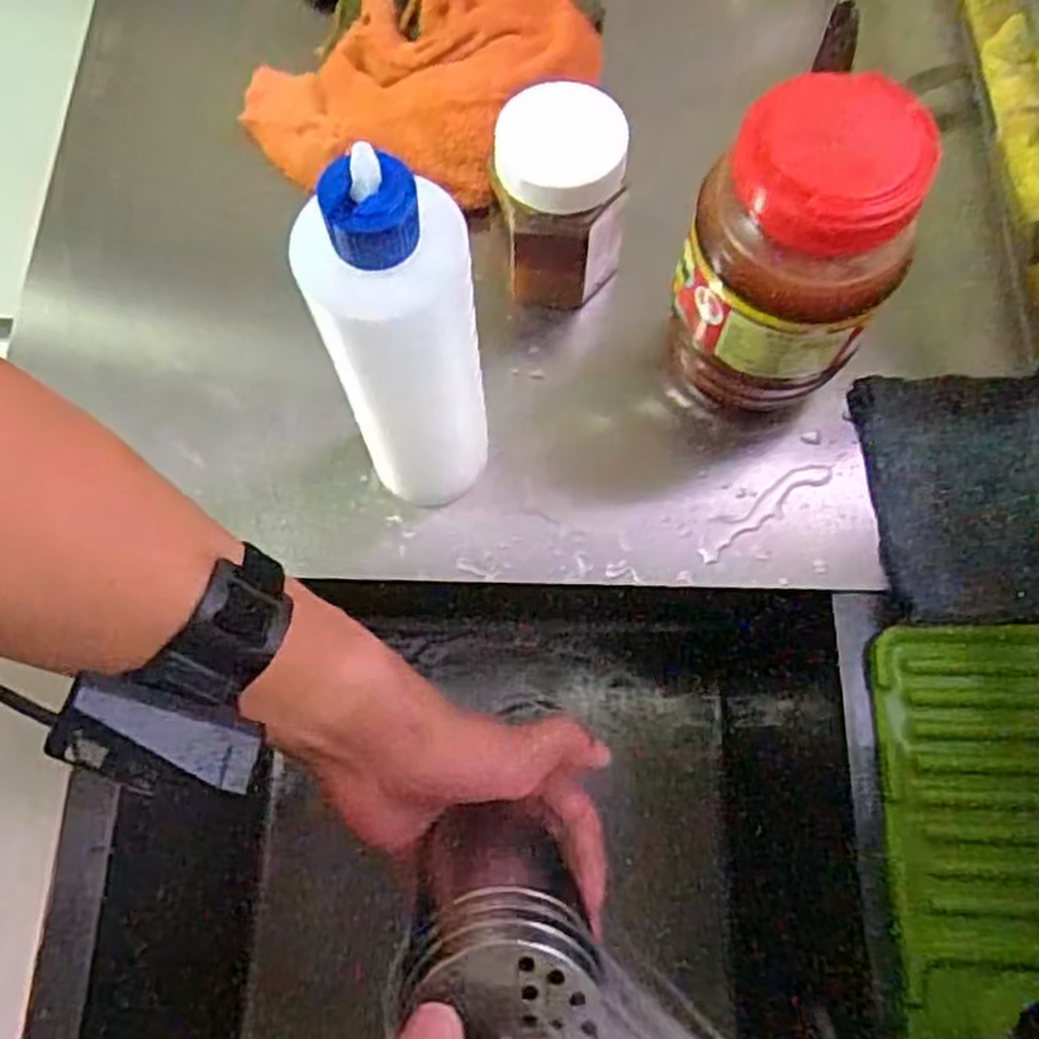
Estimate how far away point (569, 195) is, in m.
0.429
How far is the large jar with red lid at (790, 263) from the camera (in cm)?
41.0
